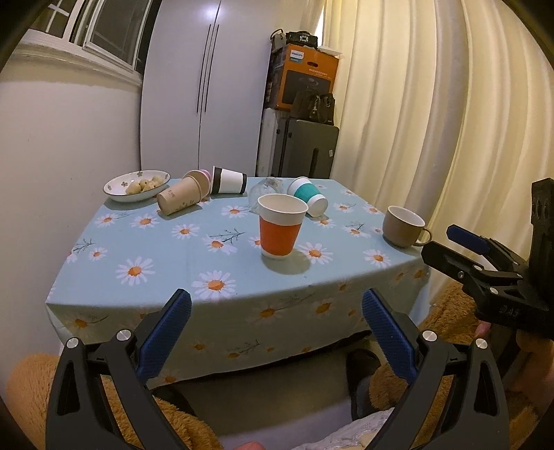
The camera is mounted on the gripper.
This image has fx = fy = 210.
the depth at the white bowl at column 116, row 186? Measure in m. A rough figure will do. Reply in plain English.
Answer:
Seen from the camera, the white bowl at column 116, row 186 lies at a depth of 0.49 metres.
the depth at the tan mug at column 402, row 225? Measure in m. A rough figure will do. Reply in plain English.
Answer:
Seen from the camera, the tan mug at column 402, row 225 lies at a depth of 0.41 metres.
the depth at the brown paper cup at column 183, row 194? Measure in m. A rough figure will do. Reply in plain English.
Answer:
Seen from the camera, the brown paper cup at column 183, row 194 lies at a depth of 0.43 metres.
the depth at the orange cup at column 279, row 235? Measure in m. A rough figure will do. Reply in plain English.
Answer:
Seen from the camera, the orange cup at column 279, row 235 lies at a depth of 0.32 metres.
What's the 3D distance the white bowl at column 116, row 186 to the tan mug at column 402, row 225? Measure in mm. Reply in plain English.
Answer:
Between the white bowl at column 116, row 186 and the tan mug at column 402, row 225, the distance is 761 millimetres.
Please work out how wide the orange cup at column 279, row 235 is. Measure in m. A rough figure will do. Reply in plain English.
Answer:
The width of the orange cup at column 279, row 235 is 0.06 metres.
